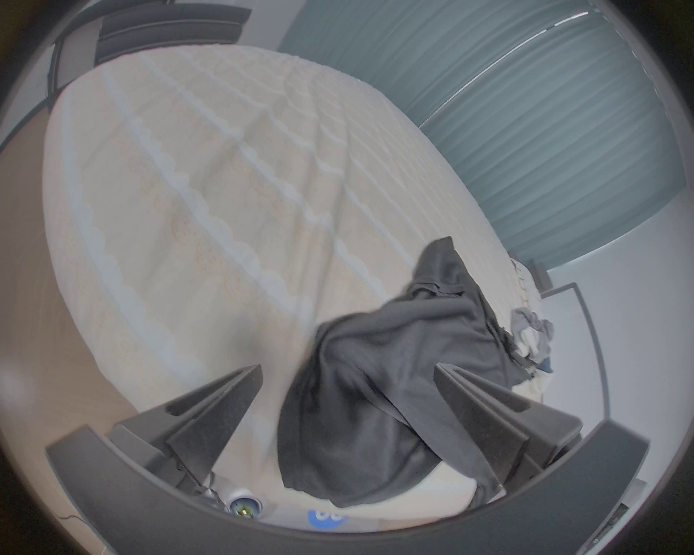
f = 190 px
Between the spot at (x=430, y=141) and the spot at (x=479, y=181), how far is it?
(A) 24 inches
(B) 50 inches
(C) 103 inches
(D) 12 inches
(A)
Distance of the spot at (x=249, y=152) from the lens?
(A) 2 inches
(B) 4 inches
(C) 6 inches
(C)
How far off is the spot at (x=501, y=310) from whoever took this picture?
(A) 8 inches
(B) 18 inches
(B)
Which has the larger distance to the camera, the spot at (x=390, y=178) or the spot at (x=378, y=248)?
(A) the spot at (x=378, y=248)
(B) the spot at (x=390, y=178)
(B)
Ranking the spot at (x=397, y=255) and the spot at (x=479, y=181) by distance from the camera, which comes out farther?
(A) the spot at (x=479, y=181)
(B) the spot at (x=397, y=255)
(A)
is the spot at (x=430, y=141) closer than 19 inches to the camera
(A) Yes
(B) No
(B)
